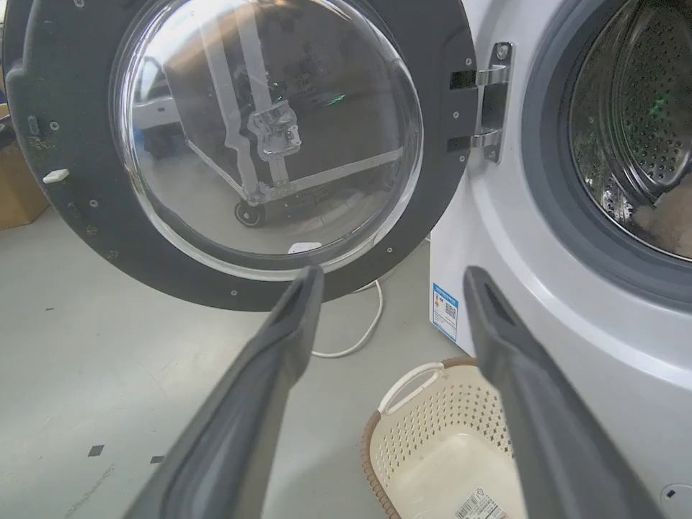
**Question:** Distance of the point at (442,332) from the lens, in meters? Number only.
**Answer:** 0.758

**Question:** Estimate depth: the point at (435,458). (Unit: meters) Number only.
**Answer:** 0.544

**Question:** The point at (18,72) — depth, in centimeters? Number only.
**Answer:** 30.2

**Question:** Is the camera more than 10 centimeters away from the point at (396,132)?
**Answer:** Yes

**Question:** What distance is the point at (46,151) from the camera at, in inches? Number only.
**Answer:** 13.3

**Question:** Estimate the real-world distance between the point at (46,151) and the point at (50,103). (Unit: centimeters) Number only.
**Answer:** 4.5

